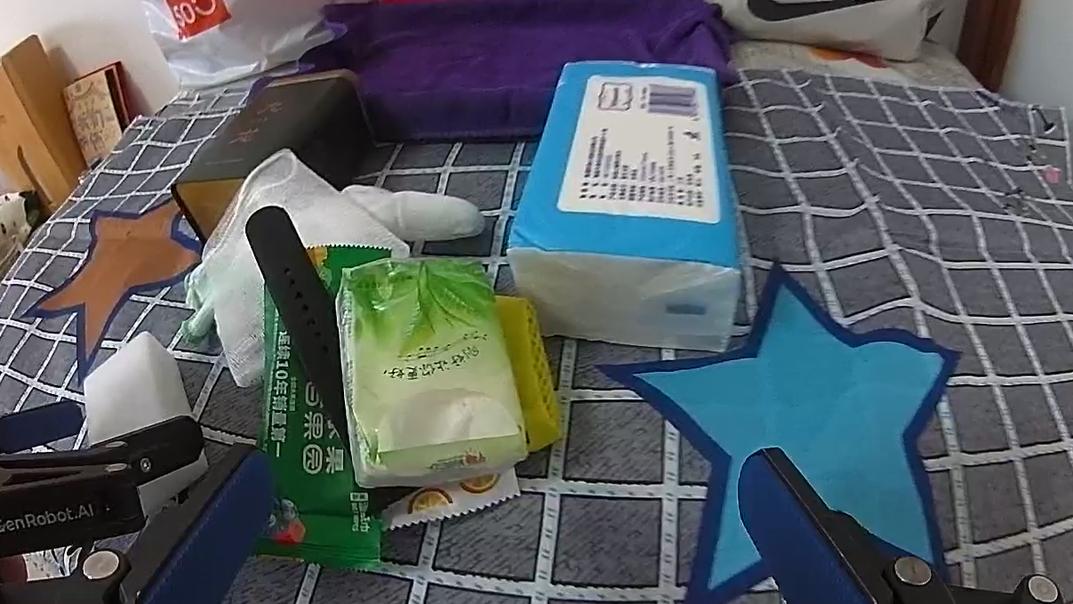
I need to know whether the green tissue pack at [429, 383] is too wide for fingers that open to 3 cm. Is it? Yep
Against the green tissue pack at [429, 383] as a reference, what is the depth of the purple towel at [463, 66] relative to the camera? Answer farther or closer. farther
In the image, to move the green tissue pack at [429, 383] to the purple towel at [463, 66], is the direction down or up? up
